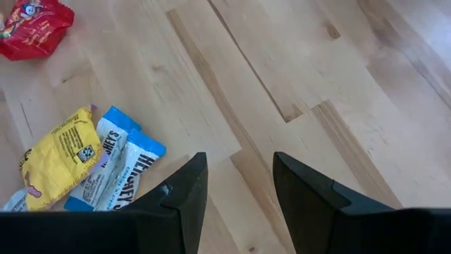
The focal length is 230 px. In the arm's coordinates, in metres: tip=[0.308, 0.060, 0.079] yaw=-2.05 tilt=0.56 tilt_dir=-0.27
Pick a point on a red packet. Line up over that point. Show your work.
Red packet: pixel (38, 22)
Spot straight below the gripper: (251, 166)
Offset right in the picture ≈ -0.201 m
Offset up in the picture ≈ 0.138 m
Picture right, in the arm's axes = (cos(yaw), sin(yaw)) = (cos(-2.05), sin(-2.05)) = (-0.461, -0.887)
Picture up, in the arm's axes = (-sin(yaw), cos(yaw)) = (0.887, -0.461)
Move = offset right × picture right + offset up × picture up = -0.201 × (-0.461, -0.887) + 0.138 × (0.887, -0.461) = (0.215, 0.115) m
Goal = tip + move = (0.308, 0.060) + (0.215, 0.115) = (0.523, 0.175) m
Length of the move = √(0.215² + 0.115²) = 0.244 m
Lined up already (within 0.02 m)? 0.244 ≥ 0.02, so no
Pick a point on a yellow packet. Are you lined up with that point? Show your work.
Yellow packet: pixel (58, 162)
Spot straight below the gripper: (251, 166)
Offset right in the picture ≈ -0.146 m
Offset up in the picture ≈ 0.003 m
Picture right, in the arm's axes = (cos(yaw), sin(yaw)) = (cos(-2.05), sin(-2.05)) = (-0.461, -0.887)
Picture up, in the arm's axes = (-sin(yaw), cos(yaw)) = (0.887, -0.461)
Move = offset right × picture right + offset up × picture up = -0.146 × (-0.461, -0.887) + 0.003 × (0.887, -0.461) = (0.070, 0.128) m
Goal = tip + move = (0.308, 0.060) + (0.070, 0.128) = (0.378, 0.188) m
Length of the move = √(0.070² + 0.128²) = 0.146 m
Lined up (within 0.02 m)? 0.146 ≥ 0.02, so no
